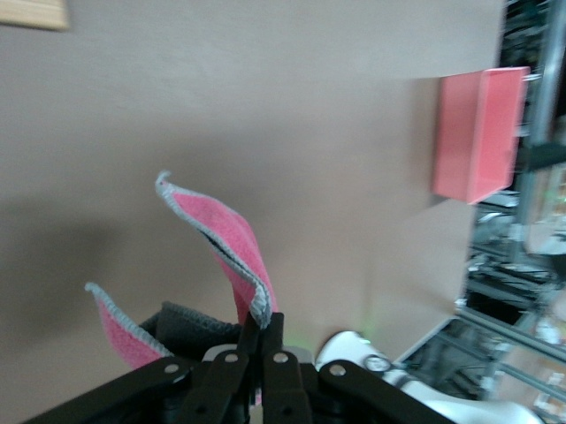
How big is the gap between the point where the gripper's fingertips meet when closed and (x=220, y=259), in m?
0.047

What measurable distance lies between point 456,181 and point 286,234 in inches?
20.78

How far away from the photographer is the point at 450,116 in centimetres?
84.9

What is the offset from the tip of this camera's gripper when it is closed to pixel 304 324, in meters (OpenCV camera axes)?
(0.049, 0.162, 0.540)

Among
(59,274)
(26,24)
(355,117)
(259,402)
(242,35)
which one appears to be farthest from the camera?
(355,117)

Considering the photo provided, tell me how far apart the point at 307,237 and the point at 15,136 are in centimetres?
45.5

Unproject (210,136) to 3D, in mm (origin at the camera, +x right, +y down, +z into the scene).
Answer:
(-105, -112, 482)

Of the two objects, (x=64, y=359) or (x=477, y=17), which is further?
(x=477, y=17)

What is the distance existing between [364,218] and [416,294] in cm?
40.3

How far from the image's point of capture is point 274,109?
54.1 centimetres

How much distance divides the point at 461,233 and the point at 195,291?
0.933 metres

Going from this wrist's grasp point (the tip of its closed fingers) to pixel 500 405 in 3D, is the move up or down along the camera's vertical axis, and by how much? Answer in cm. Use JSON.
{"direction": "down", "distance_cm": 21.6}

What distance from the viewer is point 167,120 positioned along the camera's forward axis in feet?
1.439

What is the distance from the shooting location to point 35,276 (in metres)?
0.384

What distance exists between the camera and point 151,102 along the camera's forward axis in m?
0.422

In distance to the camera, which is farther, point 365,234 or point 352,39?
point 365,234

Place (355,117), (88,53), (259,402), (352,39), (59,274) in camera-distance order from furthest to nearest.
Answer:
(355,117) → (352,39) → (59,274) → (88,53) → (259,402)

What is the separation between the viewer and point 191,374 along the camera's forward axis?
0.111 metres

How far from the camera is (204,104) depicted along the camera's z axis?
0.465 metres

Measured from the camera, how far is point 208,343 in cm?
15.7

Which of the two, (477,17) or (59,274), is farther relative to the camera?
(477,17)

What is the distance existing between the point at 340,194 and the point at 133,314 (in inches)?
16.75

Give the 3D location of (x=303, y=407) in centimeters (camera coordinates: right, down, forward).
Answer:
(0.5, 4.9, 8.7)

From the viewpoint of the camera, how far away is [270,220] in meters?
0.583

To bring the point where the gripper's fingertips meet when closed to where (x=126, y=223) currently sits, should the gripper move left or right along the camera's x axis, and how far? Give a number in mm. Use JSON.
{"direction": "left", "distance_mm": 193}

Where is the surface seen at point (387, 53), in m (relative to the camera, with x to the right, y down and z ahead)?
(0.205, -0.327, 0.684)

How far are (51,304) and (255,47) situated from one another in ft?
1.410
